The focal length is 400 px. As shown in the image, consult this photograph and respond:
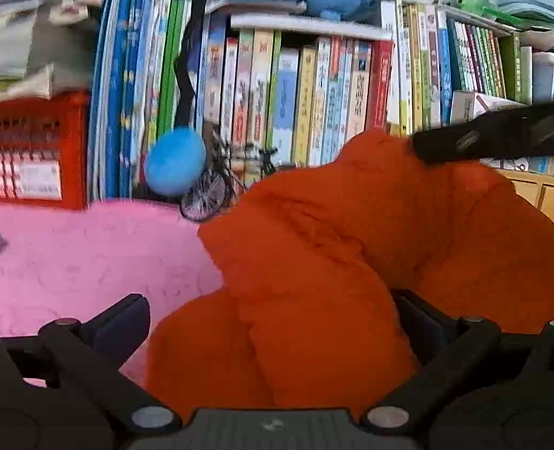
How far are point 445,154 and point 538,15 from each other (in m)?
0.575

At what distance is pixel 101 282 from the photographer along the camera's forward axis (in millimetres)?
287

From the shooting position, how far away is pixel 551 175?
0.493 meters

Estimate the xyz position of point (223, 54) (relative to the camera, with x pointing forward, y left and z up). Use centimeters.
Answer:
(43.8, 6.3, 19.9)

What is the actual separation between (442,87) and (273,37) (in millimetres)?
243

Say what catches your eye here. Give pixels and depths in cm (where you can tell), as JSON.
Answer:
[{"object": "model bicycle", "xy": [214, 182], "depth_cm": 44.2}, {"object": "pink bedcover", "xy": [31, 262], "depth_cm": 29.6}, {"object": "orange padded jacket", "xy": [326, 262]}]

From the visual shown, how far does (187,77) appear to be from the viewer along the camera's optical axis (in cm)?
42.5

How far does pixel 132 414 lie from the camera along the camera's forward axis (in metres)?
0.060

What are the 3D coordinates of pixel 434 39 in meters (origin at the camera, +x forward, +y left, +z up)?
(0.477, -0.217, 0.251)

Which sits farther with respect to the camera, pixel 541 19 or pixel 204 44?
pixel 541 19

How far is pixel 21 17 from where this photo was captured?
323mm

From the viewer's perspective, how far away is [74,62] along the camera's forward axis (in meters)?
0.394

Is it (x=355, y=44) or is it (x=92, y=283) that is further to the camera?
(x=355, y=44)

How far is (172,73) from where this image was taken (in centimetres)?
42.2

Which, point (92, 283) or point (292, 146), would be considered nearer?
point (92, 283)

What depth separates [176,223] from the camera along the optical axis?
0.422 metres

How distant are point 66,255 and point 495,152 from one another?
12.97 inches

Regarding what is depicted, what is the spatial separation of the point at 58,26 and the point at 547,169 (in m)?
0.677
